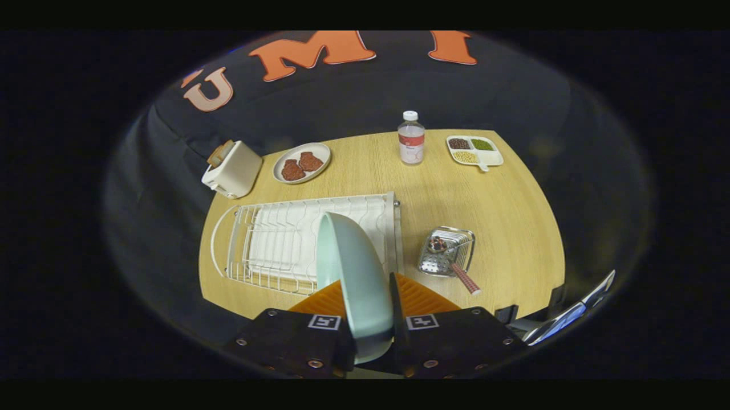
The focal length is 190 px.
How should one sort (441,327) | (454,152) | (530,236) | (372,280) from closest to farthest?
(441,327) < (372,280) < (530,236) < (454,152)

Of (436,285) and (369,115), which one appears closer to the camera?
(436,285)

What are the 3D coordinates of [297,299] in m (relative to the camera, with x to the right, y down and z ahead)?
(-0.173, 0.234, 0.370)

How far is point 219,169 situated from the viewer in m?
0.42

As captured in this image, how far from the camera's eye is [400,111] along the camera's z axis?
527 millimetres

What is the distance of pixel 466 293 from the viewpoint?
1.048 ft

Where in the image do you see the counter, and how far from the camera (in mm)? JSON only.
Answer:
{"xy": [501, 228], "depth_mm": 364}

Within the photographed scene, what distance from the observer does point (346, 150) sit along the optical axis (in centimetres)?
53.8

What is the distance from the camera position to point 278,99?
0.46 metres

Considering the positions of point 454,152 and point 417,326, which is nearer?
point 417,326

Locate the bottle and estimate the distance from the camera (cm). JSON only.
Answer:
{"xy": [410, 138], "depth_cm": 36.5}

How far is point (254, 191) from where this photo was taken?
1.793 feet

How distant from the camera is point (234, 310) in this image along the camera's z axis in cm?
37.2

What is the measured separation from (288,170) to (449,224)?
489 millimetres

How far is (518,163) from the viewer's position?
1.353ft

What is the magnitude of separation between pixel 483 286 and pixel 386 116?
62.9 cm

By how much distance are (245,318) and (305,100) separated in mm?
795

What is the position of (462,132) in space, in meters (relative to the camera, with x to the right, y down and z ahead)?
(0.289, -0.289, 0.489)

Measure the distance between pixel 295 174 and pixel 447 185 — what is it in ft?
1.40
